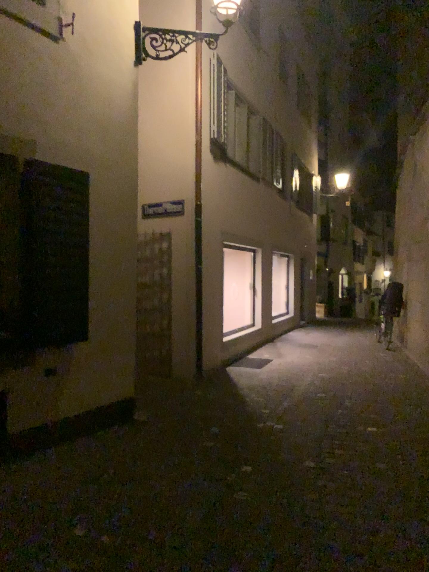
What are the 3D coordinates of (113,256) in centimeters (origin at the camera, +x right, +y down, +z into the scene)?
(-100, -23, 480)

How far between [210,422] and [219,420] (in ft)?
0.41

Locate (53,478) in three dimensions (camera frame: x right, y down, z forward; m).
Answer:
(-1.17, 1.45, 3.50)

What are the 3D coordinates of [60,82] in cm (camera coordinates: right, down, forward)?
(-132, -170, 414)

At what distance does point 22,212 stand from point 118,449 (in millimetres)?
2131

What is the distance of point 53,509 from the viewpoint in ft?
10.2

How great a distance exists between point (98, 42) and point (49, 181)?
63.9 inches

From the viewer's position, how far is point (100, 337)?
4672mm

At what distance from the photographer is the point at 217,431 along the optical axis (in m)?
4.61

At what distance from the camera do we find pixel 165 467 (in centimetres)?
379

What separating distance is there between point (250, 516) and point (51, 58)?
387 cm

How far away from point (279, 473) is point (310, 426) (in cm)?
120

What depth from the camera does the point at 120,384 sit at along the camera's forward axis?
492 cm

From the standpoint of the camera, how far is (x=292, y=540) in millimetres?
2791

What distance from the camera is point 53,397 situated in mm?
4160

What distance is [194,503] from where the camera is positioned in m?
3.27

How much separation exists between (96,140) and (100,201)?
22.3 inches

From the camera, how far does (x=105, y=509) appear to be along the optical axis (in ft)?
10.2
